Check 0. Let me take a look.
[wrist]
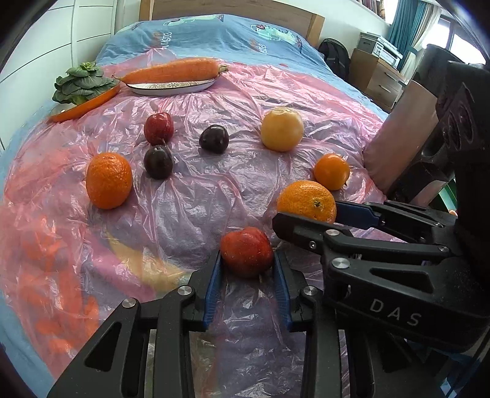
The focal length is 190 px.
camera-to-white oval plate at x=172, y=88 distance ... 23.9cm
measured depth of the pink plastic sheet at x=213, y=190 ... 14.6cm
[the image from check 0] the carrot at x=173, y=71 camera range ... 25.2cm
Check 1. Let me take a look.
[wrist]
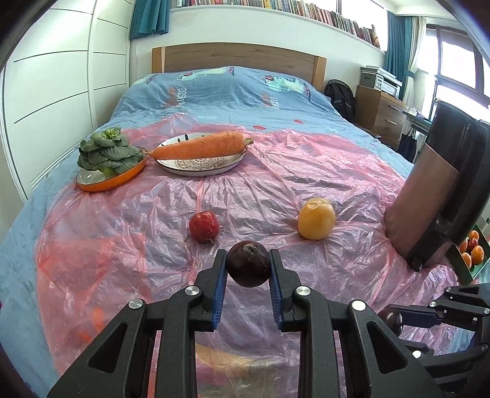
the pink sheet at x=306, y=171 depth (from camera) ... 33.3cm
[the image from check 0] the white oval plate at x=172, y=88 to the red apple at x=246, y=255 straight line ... 28.0cm
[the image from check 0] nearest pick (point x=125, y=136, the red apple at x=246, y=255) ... The red apple at x=246, y=255
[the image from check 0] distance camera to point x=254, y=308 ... 10.1cm
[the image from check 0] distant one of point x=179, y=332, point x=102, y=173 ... Point x=102, y=173
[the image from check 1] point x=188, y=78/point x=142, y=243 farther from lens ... Point x=188, y=78
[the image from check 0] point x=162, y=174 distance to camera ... 14.3cm
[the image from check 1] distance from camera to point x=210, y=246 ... 20.0cm
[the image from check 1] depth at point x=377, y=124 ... 132.8cm
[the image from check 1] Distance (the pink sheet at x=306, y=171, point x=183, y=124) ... 35.4cm
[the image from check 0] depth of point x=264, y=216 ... 14.1cm
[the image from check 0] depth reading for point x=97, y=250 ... 9.8cm
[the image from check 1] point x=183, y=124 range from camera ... 46.4cm
